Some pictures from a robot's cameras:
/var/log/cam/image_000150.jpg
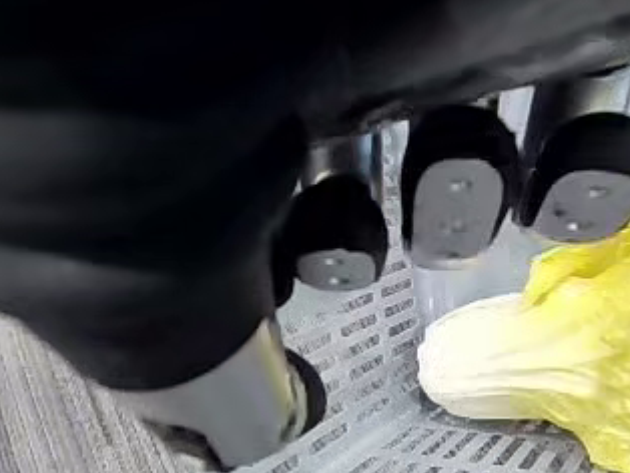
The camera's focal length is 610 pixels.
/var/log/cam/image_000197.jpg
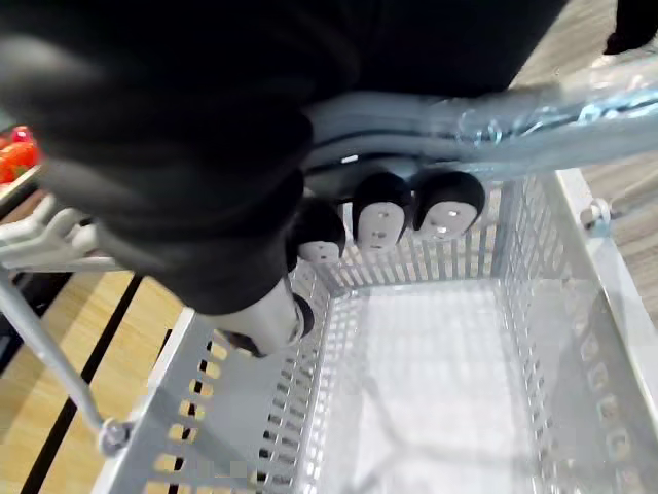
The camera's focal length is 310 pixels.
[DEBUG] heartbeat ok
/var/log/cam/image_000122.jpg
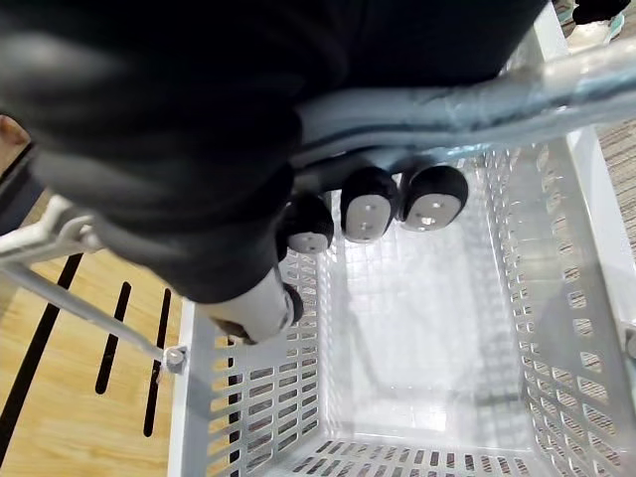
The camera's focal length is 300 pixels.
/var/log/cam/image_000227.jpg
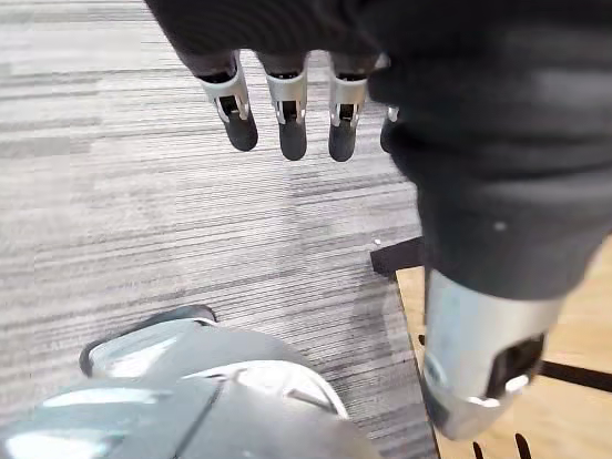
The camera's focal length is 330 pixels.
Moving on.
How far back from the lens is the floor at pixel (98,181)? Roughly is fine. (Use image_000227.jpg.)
597 millimeters
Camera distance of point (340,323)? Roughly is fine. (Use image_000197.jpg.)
397 millimeters
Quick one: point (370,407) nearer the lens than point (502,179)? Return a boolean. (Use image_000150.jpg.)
false
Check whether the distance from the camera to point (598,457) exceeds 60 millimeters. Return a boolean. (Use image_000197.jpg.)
true
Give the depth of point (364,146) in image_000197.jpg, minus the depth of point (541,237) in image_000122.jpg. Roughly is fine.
-113 millimeters
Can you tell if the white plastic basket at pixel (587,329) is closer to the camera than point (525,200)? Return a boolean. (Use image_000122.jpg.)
true
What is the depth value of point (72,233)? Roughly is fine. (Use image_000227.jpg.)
570 millimeters
